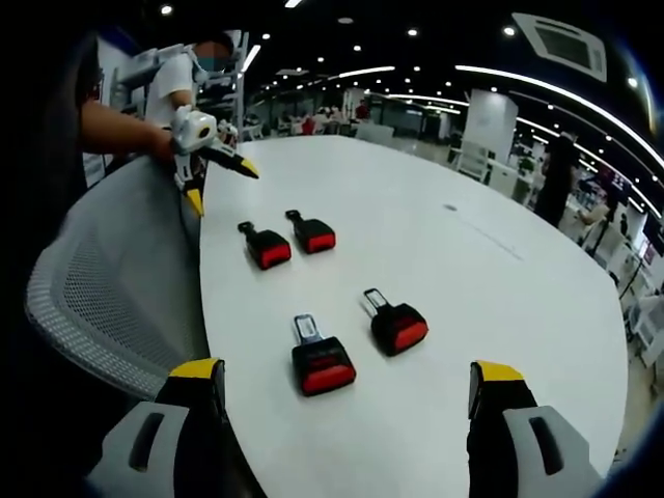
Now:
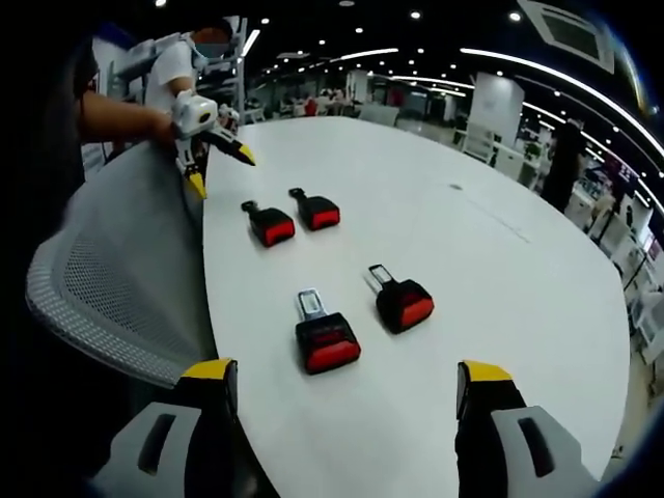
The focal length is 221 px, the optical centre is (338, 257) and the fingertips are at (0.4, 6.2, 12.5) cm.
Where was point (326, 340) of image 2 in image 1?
[321, 364]
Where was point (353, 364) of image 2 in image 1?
[348, 387]
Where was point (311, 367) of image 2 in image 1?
[308, 390]
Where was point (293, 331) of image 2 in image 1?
[289, 354]
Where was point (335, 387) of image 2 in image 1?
[332, 408]
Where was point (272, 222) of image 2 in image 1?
[268, 245]
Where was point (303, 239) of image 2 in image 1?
[299, 262]
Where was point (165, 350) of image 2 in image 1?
[163, 370]
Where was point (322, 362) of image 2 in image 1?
[318, 385]
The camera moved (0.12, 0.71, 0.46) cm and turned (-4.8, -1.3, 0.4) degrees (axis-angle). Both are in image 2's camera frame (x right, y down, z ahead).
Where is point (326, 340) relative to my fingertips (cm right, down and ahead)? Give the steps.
In image 1: (321, 364)
Lens distortion: small
With the camera's turn undone = (321, 364) rotated by (4.8, 1.3, -0.4) degrees = (327, 342)
Parallax in y = 342 - 340 = 2 px, too small to triangulate
Depth by eye: about 17.9 cm
Right of the camera: about -1.1 cm
Down from the camera: about 7.2 cm
From the fingertips = (right, down, depth) - fingertips = (-1.1, 7.2, 17.9) - (0.4, 6.2, 12.5) = (-1.5, 1.0, 5.4) cm
Is that point where the fingertips would close? no
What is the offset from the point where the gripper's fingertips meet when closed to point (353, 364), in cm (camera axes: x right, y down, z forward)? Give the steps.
In image 1: (348, 387)
Lens distortion: too large to triangulate
Depth by eye: about 19.0 cm
Right of the camera: about 1.4 cm
Down from the camera: about 10.1 cm
From the fingertips = (right, down, depth) - fingertips = (1.4, 10.1, 19.0) - (0.4, 6.2, 12.5) = (1.0, 3.9, 6.5) cm
Is that point where the fingertips would close? no
